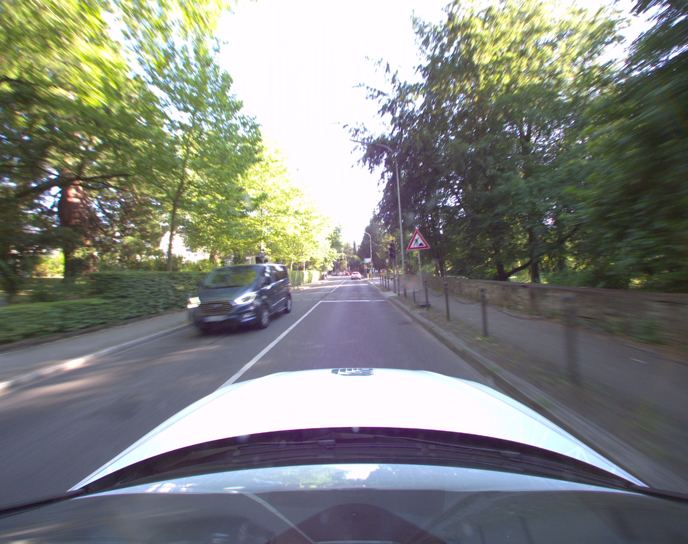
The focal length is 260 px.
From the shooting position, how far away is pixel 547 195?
10019 millimetres

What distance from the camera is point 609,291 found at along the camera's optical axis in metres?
5.16

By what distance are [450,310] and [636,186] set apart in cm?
517

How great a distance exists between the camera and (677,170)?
3.86m

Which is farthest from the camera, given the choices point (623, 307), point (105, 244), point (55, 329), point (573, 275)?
point (105, 244)

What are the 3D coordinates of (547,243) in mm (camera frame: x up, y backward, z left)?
(1184, -11275, -8716)

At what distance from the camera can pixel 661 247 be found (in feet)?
15.3

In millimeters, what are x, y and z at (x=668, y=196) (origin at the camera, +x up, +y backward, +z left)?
(1300, -4594, -5710)

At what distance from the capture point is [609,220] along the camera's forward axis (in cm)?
579

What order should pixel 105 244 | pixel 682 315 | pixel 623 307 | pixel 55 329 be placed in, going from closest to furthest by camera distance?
pixel 682 315, pixel 623 307, pixel 55 329, pixel 105 244

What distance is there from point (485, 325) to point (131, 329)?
10236mm

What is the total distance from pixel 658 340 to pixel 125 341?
1098 cm

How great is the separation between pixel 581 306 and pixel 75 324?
12.6 meters

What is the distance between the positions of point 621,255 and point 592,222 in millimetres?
1069

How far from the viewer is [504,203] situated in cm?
1234

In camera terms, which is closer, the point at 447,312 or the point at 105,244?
the point at 447,312

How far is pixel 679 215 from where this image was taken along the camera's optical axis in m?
4.69

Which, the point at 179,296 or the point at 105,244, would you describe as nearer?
the point at 179,296

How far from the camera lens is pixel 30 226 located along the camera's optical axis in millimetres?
13935

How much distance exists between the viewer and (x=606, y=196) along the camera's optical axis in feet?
19.5

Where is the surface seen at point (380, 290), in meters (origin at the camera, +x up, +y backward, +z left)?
(-1.57, -20.21, -2.50)

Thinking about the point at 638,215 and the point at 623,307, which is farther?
the point at 638,215

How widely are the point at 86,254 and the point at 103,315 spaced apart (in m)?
18.5
